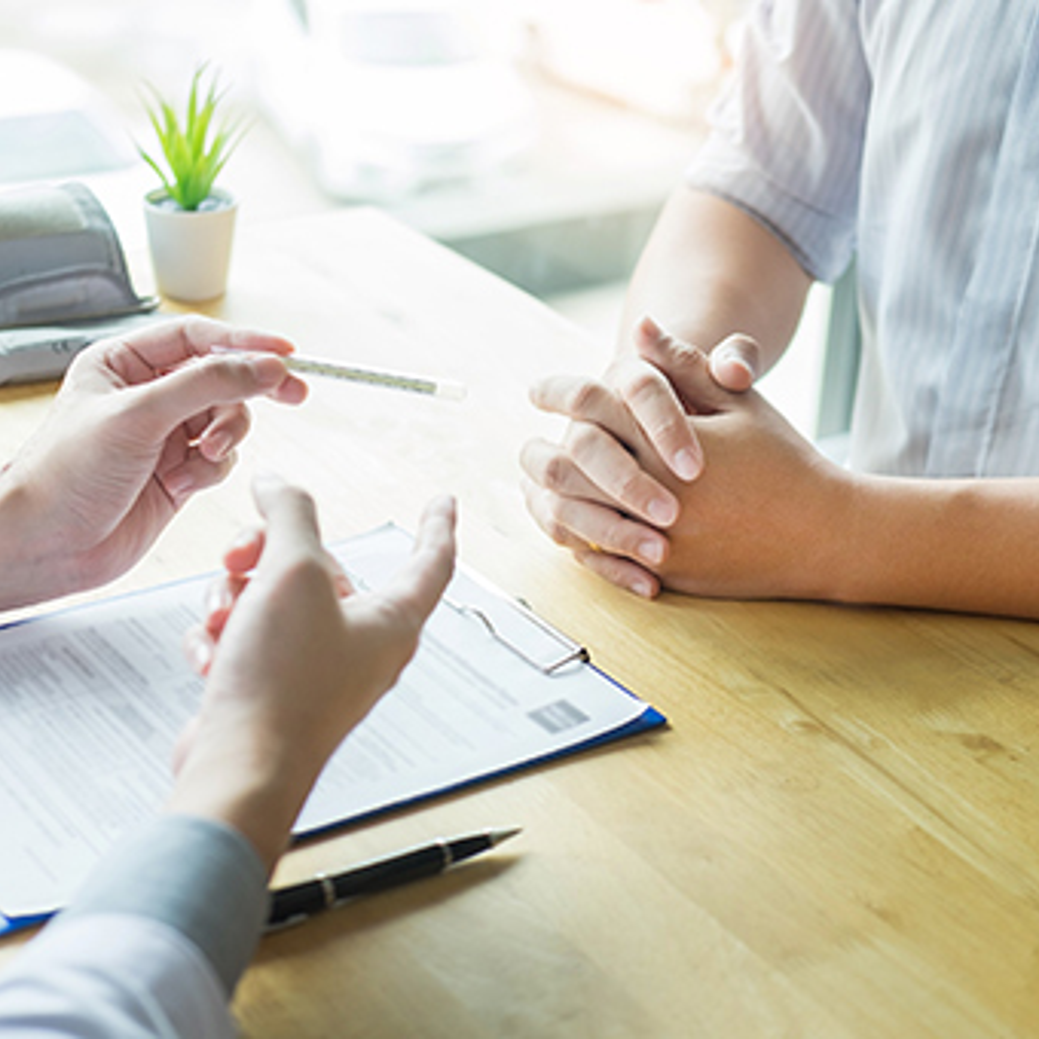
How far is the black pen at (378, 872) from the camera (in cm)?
76.0
